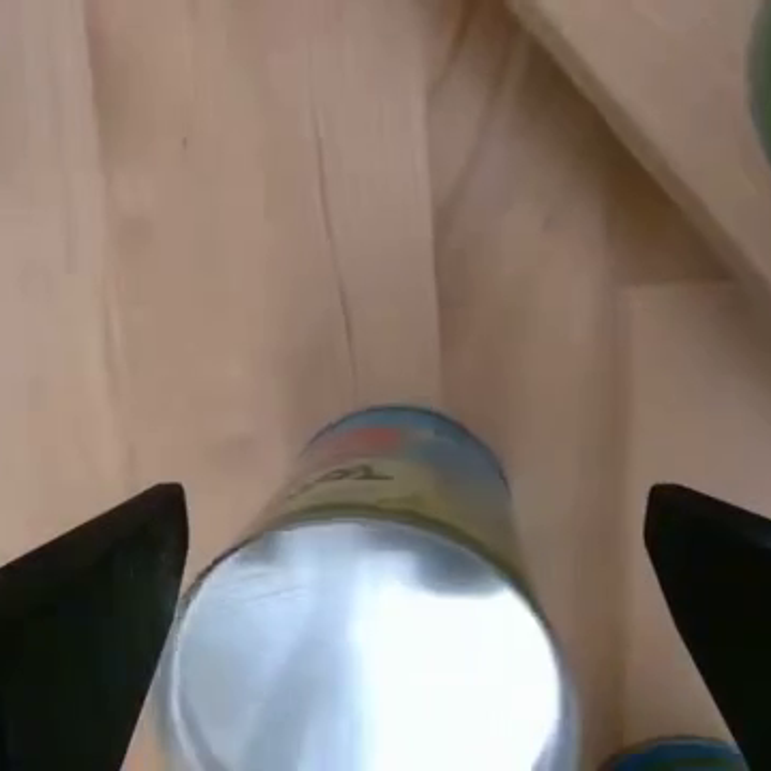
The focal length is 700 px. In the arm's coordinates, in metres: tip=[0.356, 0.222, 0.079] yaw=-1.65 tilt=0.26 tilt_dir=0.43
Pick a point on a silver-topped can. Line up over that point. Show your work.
Silver-topped can: at (367, 641)
Where the gripper would land: (429, 506)
Gap right in the image ≈ -0.009 m
Gap up in the image ≈ -0.019 m
Image right, in the arm's axes = (cos(yaw), sin(yaw)) = (cos(-1.65), sin(-1.65)) = (-0.079, -0.997)
Image up, in the arm's axes = (-sin(yaw), cos(yaw)) = (0.997, -0.079)
Move = gap right × image right + gap up × image up = -0.009 × (-0.079, -0.997) + (-0.019) × (0.997, -0.079) = (-0.018, 0.010) m
Target = tip + move = (0.356, 0.222) + (-0.018, 0.010) = (0.338, 0.232) m
Distance to move = √((-0.018)² + 0.010²) = 0.021 m
Lined up to begin with (within 0.02 m)? 0.021 ≥ 0.02, so no
